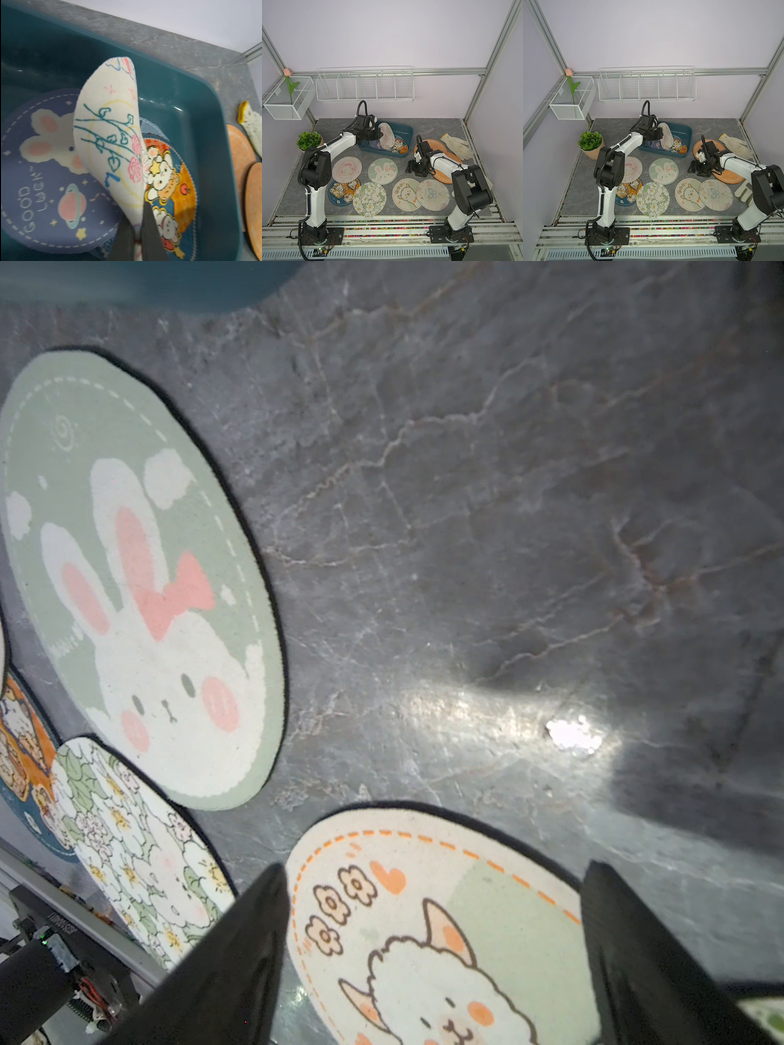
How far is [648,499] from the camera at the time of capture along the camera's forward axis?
0.079m

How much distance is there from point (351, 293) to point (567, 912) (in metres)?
0.154

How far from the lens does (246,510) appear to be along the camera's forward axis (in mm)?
136

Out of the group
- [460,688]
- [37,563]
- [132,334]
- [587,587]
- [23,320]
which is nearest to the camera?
[587,587]

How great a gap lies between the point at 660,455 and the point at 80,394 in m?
0.182

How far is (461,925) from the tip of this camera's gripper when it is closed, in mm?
60

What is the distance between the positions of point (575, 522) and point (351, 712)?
0.084 meters

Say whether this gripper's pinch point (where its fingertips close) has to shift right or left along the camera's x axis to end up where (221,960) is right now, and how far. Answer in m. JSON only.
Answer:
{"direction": "left", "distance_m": 0.037}

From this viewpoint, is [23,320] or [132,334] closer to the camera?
[132,334]

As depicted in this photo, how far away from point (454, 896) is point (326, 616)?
9.2 centimetres

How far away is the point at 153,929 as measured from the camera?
0.992 feet

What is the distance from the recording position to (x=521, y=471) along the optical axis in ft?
0.294

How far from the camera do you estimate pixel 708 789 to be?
0.090 metres

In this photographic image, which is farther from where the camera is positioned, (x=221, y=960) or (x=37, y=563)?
(x=37, y=563)

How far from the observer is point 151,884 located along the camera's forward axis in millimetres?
279

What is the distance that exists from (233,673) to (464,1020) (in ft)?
0.468

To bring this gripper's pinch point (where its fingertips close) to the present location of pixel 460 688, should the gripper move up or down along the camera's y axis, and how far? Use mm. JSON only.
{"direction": "up", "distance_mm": 41}

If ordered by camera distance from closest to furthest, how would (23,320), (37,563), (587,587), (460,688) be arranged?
(587,587) → (460,688) → (23,320) → (37,563)

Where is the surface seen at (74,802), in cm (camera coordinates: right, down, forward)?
(-19.7, 8.7, 29.4)

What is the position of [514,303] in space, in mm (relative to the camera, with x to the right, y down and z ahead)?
(24, -62, 80)

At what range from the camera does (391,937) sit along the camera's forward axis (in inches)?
6.54

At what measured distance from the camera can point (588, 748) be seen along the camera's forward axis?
10.1cm

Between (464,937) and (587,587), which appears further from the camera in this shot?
(464,937)

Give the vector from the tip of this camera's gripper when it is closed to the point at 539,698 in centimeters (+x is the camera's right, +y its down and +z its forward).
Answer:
(2.7, -3.9, 0.9)

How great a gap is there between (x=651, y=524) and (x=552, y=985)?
0.416ft

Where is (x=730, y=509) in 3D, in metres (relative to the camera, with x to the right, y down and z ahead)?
(0.060, -0.024, 0.073)

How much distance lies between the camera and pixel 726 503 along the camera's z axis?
73 millimetres
